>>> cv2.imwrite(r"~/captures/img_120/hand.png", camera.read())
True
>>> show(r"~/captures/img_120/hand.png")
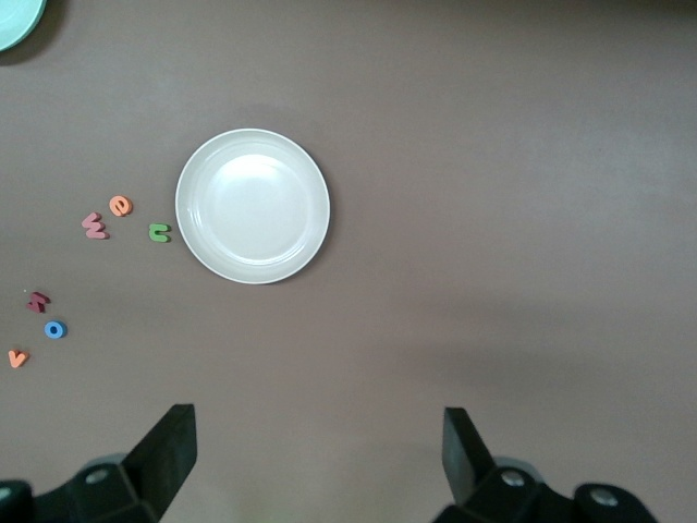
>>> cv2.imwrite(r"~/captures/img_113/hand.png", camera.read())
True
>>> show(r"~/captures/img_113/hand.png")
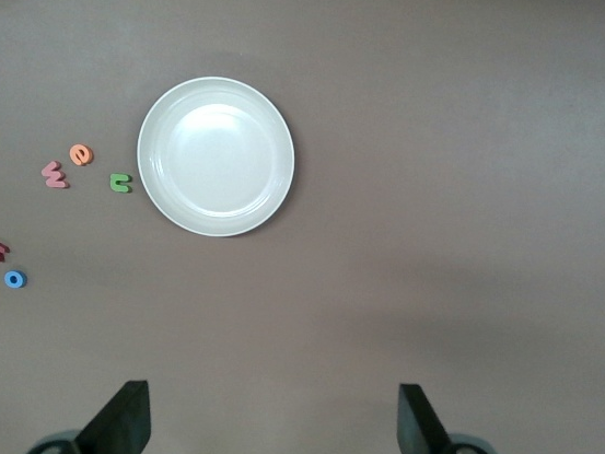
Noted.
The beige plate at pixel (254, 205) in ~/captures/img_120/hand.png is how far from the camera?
56.0 cm.
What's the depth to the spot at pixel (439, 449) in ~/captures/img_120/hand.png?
62.6 cm.
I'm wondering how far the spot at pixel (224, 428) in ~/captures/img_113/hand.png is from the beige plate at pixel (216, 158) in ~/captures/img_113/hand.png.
40.5 cm.
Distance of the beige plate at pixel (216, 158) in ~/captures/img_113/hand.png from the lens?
55.7 cm.
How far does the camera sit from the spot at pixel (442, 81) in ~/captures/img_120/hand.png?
53.7 cm.
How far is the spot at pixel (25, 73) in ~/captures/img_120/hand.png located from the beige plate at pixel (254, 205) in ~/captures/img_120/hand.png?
33.2 cm.
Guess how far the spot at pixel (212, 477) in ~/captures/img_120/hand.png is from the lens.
63.6 cm.
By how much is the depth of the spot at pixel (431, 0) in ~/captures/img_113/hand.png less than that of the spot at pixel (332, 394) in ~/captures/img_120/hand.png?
8.8 cm.
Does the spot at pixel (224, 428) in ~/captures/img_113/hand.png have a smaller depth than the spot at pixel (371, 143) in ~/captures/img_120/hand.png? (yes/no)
No.
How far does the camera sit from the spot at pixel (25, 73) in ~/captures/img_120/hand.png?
53.4 cm.
